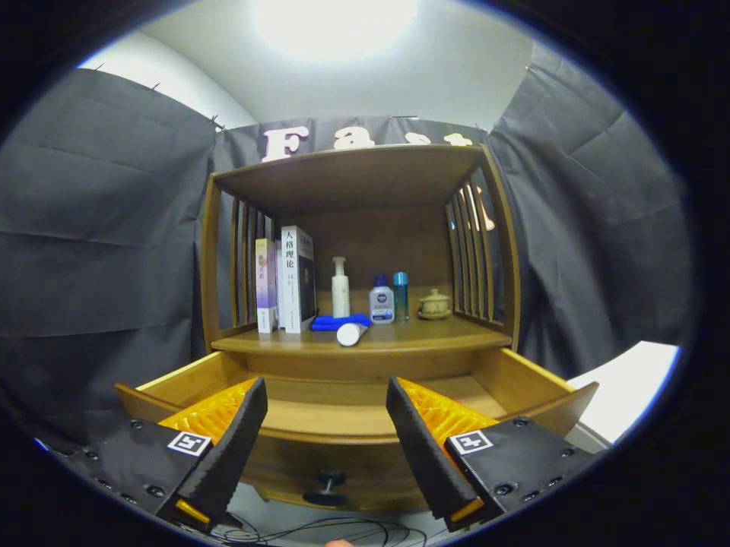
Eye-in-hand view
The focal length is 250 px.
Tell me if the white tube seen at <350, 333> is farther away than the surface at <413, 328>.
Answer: nope
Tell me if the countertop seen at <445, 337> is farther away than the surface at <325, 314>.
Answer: nope
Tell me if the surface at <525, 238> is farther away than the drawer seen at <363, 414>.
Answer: yep
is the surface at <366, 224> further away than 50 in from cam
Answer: nope
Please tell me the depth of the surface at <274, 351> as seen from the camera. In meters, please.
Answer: Approximately 0.377 m.
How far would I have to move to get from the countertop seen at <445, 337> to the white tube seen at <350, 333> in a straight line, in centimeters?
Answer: Just about 17.5 cm.
